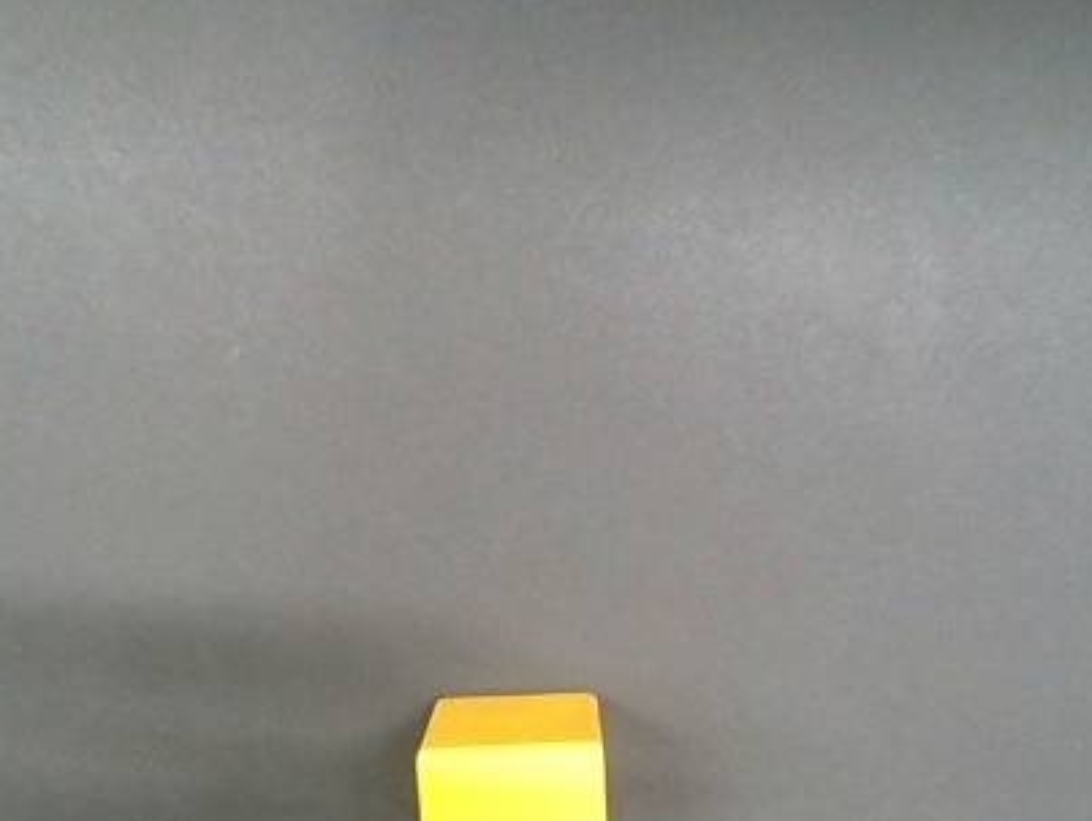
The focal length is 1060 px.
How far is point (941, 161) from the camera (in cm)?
30.1
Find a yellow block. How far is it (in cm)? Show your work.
Position in the image: (509, 765)
Edge pixels: (423, 809), (605, 802)
Apparent span = sqrt((605 - 423)**2 + (809 - 802)**2) = 182 px
Physical span ~ 4.8 cm
Distance = focal length * physical span / apparent span = 1060 * 4.8 / 182 = 28.0 cm
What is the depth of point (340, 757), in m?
0.331
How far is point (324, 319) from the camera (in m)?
0.313
